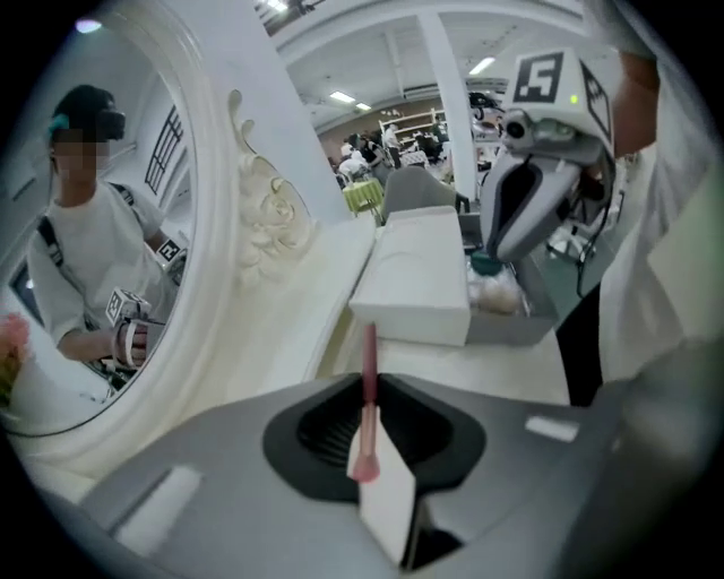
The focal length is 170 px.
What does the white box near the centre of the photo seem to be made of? The white box seems to be made of cardboard.
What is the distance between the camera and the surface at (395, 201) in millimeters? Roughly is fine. 1003 mm or so.
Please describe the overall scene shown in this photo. A gripper holds a slender pink object above a pale surface, beside an ornate mirror in which a person wearing a cap and a white shirt is reflected. A second gripper device bearing a black-and-white marker is visible at the upper right, near an open box. In the background, there is a bright indoor space with ceiling lights and several people.
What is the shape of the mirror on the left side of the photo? The mirror appears to be oval or rounded.
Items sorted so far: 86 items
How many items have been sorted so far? 86 items
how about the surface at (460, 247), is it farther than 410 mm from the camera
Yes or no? No
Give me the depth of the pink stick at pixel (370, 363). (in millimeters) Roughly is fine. 112 mm, roughly.
